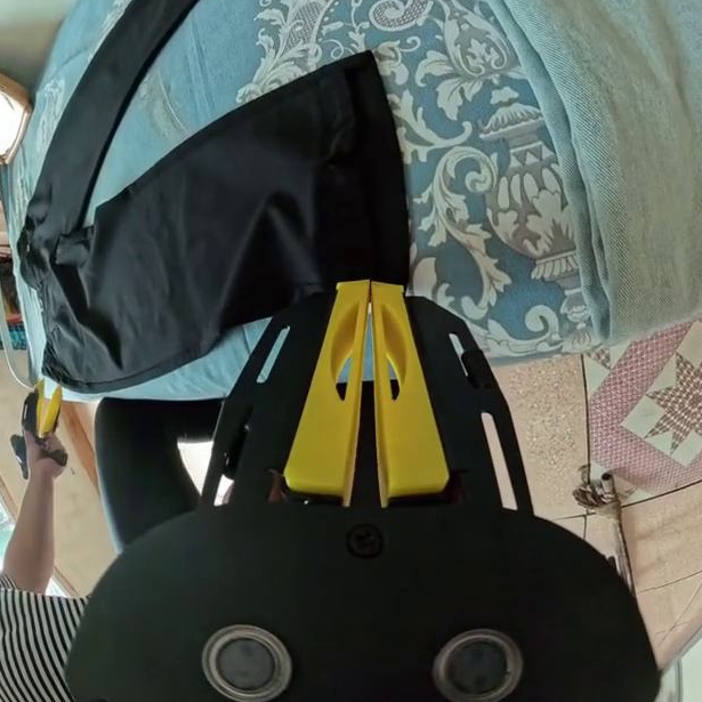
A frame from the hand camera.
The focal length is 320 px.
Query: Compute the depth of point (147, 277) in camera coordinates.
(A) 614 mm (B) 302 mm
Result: (B)
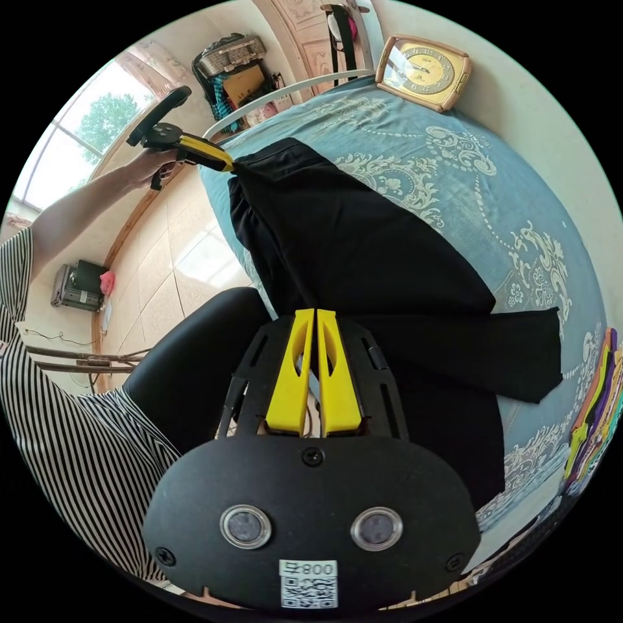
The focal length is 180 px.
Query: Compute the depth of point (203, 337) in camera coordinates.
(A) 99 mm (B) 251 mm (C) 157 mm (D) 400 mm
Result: (B)
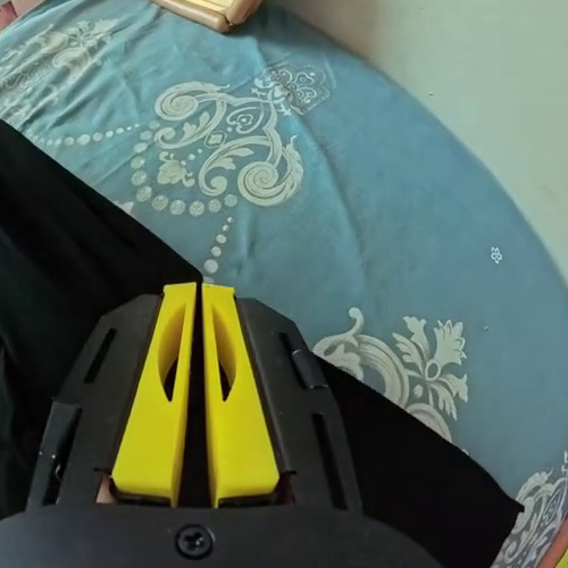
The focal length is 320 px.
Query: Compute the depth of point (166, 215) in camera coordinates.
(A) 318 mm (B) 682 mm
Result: (A)
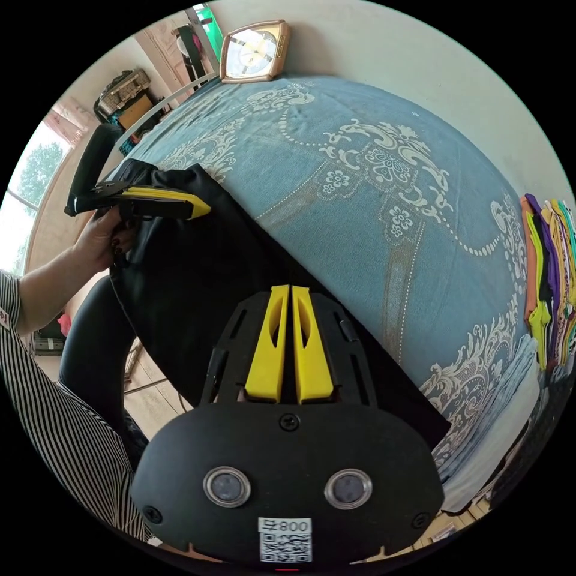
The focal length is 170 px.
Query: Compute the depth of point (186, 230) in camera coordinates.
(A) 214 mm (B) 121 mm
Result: (A)
